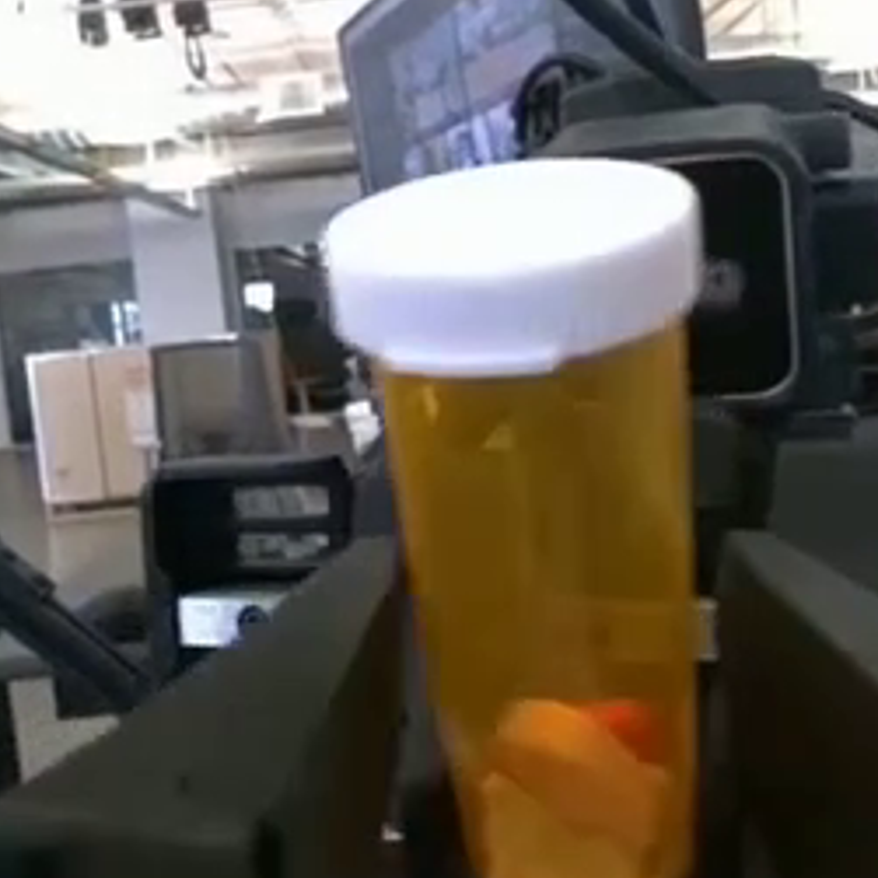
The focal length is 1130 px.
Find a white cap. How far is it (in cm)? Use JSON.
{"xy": [505, 267], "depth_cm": 7.4}
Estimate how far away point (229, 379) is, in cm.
444.8
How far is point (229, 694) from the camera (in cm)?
7.1
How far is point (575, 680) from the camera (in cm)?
8.7
